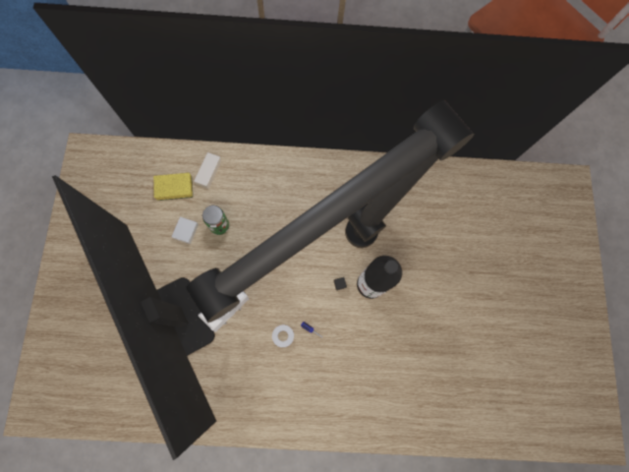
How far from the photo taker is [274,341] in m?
1.24

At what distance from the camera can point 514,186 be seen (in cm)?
140.7

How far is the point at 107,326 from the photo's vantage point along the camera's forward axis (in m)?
1.25

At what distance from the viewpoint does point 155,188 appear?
4.352 feet

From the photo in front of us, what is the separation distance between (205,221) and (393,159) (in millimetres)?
626

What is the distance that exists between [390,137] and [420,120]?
3.398 ft

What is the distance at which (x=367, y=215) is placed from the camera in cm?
115.6

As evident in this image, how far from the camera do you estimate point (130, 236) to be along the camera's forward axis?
1213 millimetres

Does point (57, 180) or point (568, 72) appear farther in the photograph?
point (568, 72)

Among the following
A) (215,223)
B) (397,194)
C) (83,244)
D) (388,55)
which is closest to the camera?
(83,244)

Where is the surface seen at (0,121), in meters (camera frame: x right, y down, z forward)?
(-1.543, -0.562, 2.068)

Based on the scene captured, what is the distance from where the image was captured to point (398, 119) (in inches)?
66.14

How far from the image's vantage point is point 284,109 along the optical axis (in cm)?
165.3

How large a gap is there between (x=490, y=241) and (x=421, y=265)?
0.807 ft

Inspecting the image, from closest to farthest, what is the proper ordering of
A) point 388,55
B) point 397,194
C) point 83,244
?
point 83,244
point 397,194
point 388,55

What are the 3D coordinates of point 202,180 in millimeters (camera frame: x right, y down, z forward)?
(-355, -177, 1340)

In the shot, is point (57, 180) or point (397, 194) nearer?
point (57, 180)

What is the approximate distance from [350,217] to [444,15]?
1716mm

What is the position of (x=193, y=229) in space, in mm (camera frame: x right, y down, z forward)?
(-376, -20, 1304)

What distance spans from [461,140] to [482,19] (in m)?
1.29

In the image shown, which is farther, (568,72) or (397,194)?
(568,72)

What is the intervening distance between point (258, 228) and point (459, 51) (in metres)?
0.82

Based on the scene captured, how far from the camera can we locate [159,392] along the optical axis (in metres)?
0.83
